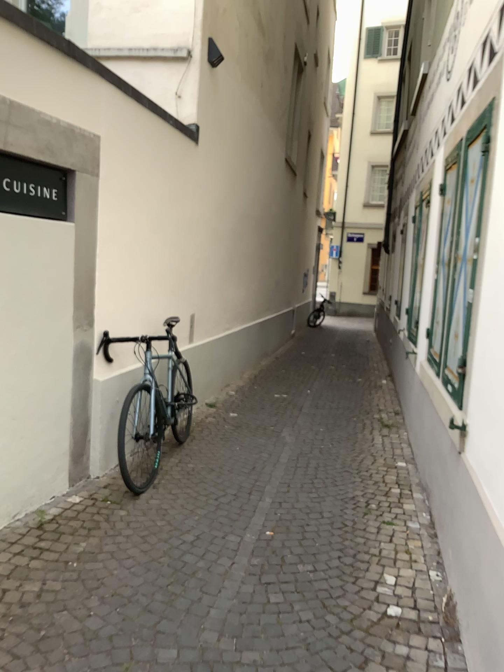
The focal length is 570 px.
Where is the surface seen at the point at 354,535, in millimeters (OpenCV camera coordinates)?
(564, 1121, 3146)

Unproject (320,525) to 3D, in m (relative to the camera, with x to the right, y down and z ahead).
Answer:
(0.39, 1.11, 3.29)

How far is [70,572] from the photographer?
256 centimetres

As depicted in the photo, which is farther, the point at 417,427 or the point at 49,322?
the point at 417,427

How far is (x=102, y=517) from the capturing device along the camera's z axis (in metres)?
3.11

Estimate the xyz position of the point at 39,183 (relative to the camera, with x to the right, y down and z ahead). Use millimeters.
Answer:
(-1120, -788, 2963)

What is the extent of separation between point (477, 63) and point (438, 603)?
2714mm

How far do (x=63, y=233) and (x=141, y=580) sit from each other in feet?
6.07

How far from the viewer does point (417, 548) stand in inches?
117

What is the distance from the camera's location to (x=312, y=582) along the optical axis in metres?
2.67

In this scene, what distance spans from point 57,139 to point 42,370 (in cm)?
124

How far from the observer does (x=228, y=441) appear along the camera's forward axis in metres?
4.77

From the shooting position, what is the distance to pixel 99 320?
3574 mm

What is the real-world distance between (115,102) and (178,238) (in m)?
1.38

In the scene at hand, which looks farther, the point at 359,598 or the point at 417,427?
the point at 417,427

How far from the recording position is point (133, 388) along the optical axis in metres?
3.92

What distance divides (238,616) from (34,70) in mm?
2703

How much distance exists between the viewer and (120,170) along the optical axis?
12.2 ft

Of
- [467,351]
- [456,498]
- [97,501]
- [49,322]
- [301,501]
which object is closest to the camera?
[456,498]

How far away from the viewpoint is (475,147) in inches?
113

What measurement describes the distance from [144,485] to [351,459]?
5.56ft

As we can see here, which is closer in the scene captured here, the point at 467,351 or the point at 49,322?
the point at 467,351

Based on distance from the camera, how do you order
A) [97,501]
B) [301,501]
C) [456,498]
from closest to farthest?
[456,498] → [97,501] → [301,501]
